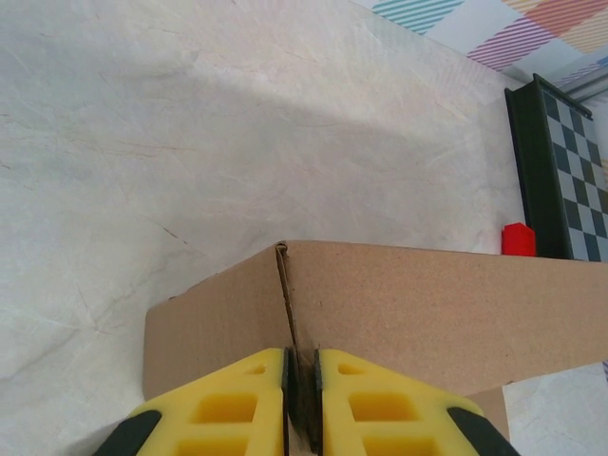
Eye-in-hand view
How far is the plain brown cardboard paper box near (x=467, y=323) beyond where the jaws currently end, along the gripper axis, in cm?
About 3.8cm.
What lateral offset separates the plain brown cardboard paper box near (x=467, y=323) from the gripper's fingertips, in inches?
Right by 2.4in.
